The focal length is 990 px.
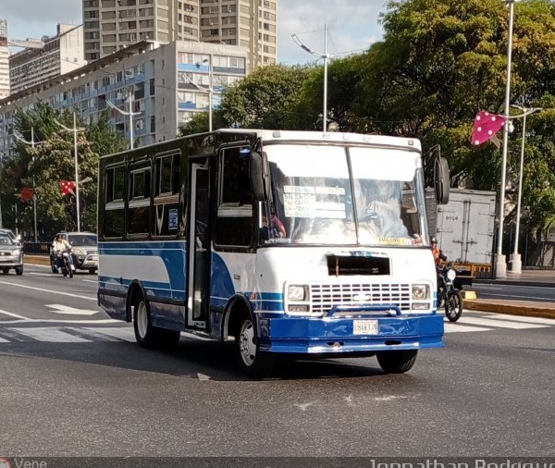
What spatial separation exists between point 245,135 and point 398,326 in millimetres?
2587

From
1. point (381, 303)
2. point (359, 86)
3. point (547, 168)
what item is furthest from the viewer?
point (359, 86)

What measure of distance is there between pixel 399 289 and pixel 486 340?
4.81 meters

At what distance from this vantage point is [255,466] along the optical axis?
6.54m

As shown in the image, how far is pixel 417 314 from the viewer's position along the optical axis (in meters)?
10.4

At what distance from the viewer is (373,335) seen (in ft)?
33.0

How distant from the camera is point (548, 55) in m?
49.0

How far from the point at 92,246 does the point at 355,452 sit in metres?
35.2

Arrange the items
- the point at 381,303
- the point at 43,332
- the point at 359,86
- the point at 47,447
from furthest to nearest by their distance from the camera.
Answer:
the point at 359,86, the point at 43,332, the point at 381,303, the point at 47,447

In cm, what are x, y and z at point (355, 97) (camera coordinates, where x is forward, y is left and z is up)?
(6118, -481, 840)

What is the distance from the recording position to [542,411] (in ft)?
28.3

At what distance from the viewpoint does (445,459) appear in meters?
6.71

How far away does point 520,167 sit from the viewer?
4675 cm

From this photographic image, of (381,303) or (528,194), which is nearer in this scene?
(381,303)

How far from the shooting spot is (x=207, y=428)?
25.8 feet

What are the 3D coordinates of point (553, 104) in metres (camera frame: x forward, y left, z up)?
(48.33, -13.43, 6.32)

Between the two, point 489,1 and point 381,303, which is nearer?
point 381,303

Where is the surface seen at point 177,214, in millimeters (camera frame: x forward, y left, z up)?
(12244, 1235, 245)

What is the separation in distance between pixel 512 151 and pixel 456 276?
2994 centimetres

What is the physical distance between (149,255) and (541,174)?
39118 mm

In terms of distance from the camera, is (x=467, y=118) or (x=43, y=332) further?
(x=467, y=118)

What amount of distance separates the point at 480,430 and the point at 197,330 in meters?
4.71

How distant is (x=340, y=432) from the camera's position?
25.1 feet
